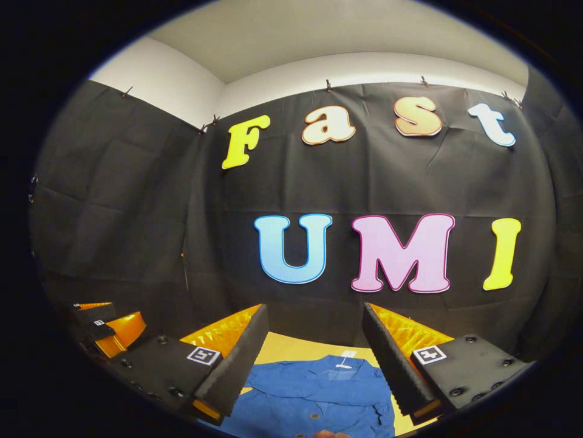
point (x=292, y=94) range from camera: 0.926 m
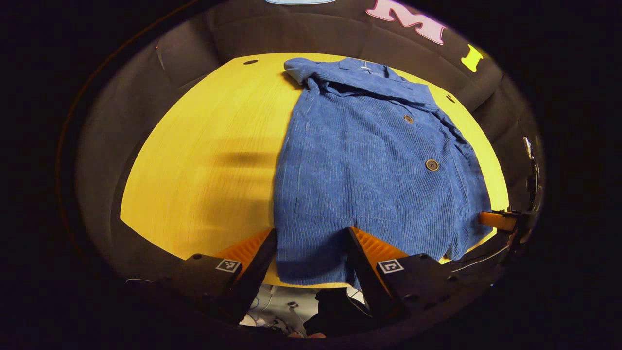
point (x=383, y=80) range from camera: 0.299 m
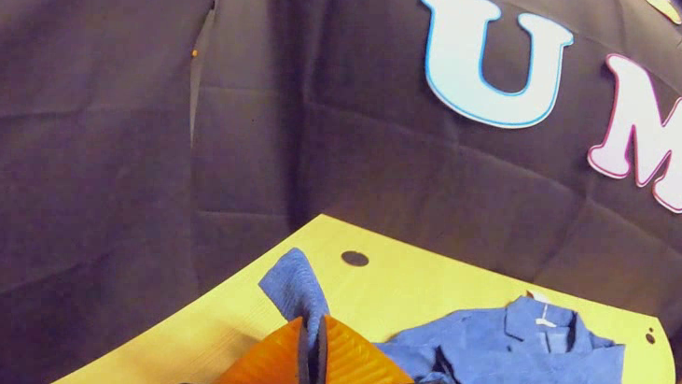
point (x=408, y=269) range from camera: 0.557 m
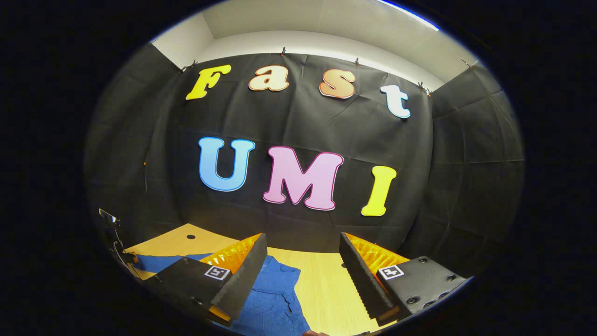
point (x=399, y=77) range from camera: 0.640 m
